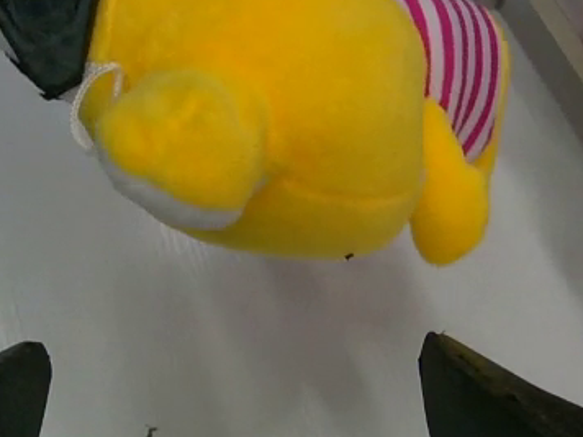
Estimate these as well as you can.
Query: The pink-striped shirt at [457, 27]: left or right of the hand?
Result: right
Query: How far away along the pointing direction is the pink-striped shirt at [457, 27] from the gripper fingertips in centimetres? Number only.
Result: 12.8
